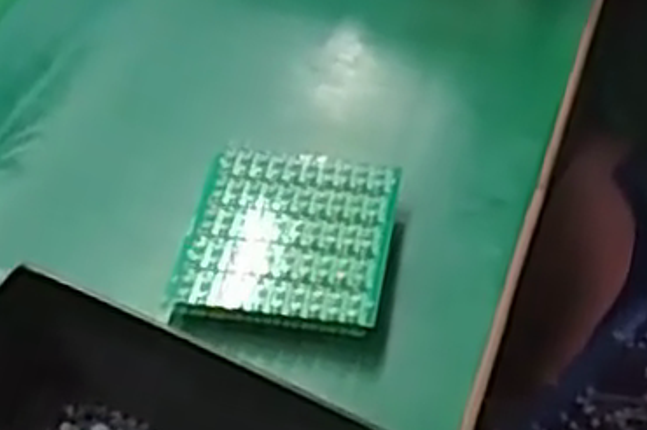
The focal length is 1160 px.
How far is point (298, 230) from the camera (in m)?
0.48
